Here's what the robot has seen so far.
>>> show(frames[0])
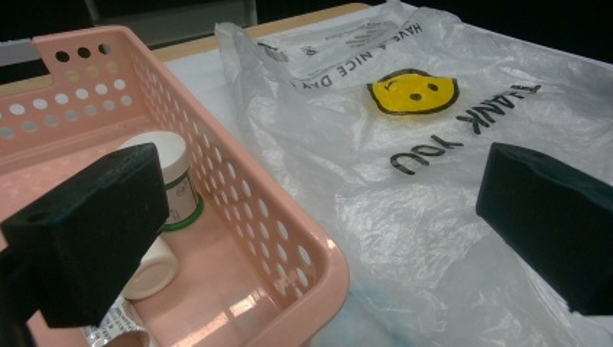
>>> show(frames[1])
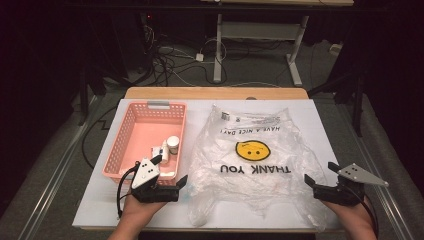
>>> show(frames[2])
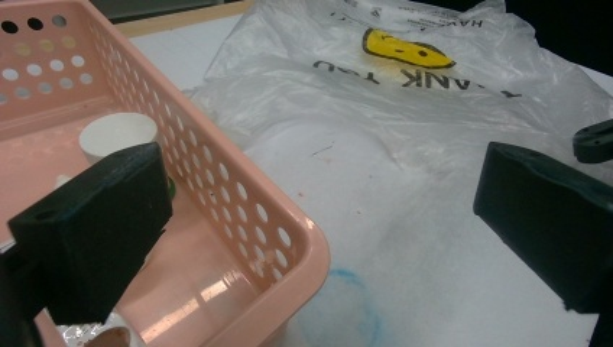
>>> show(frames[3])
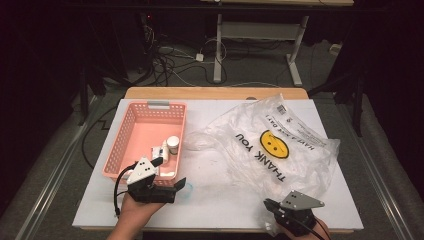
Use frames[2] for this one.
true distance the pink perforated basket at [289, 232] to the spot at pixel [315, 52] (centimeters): 31
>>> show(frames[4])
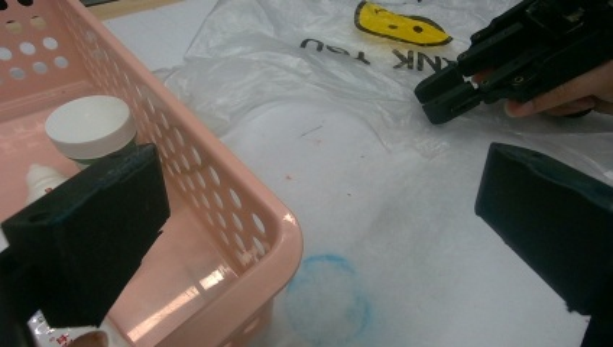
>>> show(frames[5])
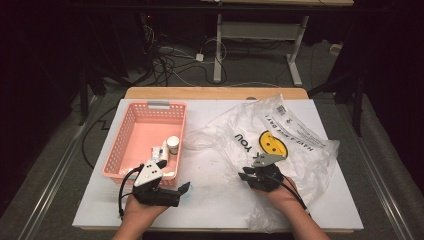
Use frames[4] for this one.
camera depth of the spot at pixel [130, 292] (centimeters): 16
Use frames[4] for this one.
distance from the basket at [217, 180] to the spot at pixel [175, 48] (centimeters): 26
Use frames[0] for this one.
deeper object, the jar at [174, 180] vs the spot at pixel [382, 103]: spot at pixel [382, 103]
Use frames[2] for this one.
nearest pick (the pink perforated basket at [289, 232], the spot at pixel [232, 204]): pink perforated basket at [289, 232]
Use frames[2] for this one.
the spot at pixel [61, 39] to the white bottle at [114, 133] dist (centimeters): 13
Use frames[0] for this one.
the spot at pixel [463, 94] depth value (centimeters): 35
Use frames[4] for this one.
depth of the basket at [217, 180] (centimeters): 13
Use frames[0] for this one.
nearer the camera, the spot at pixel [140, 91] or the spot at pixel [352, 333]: spot at pixel [352, 333]
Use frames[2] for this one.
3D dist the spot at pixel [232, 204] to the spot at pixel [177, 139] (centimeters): 6
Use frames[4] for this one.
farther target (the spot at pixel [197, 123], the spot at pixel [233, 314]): spot at pixel [197, 123]
